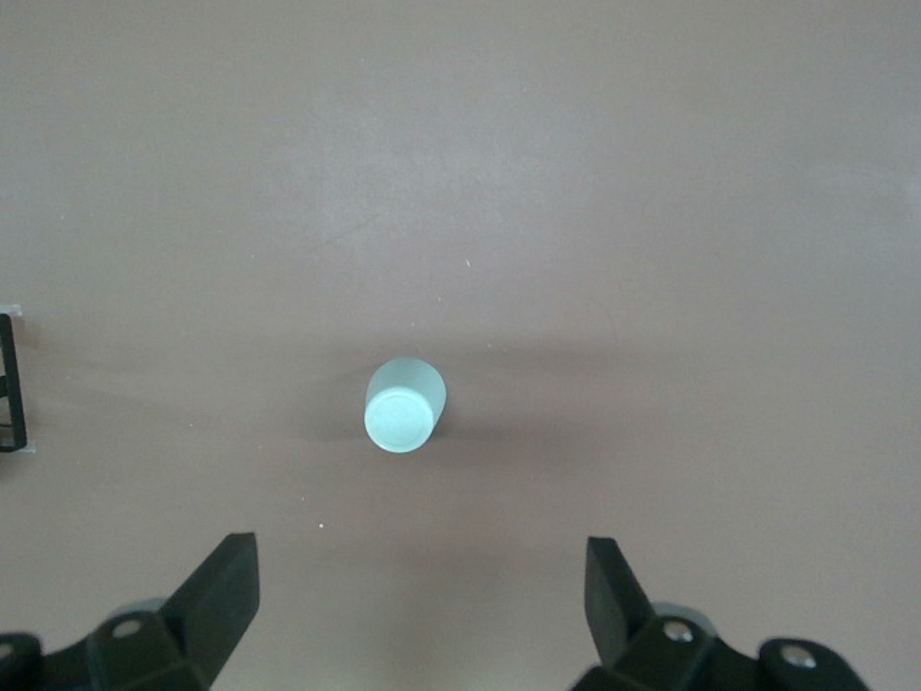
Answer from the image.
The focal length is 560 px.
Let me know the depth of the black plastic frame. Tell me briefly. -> About 0.527 metres from the camera.
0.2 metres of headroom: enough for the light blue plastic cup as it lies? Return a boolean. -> True
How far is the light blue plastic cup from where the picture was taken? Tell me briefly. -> It's about 0.446 metres away.
